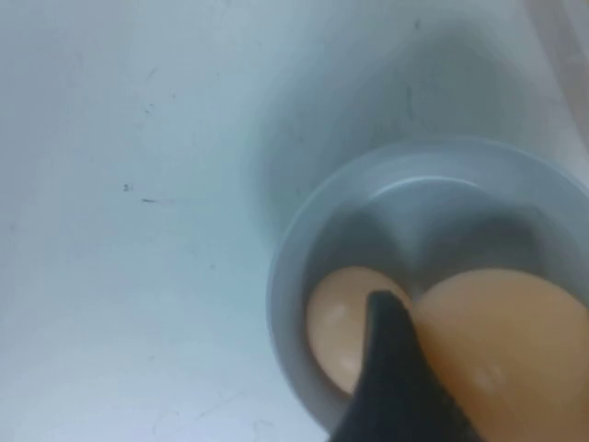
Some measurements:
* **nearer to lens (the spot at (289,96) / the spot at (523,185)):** The spot at (523,185)
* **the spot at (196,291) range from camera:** 10 inches
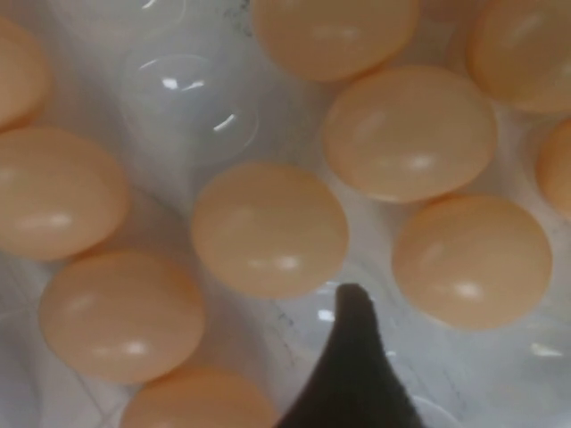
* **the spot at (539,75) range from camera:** 7 inches
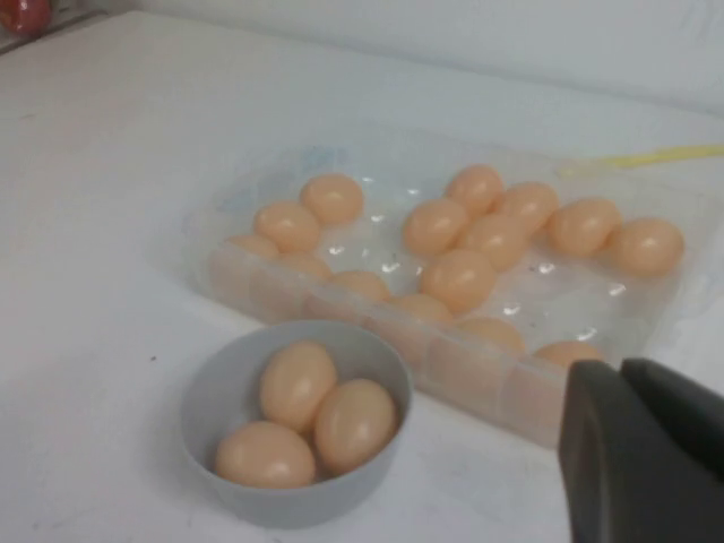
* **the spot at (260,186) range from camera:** 23 inches
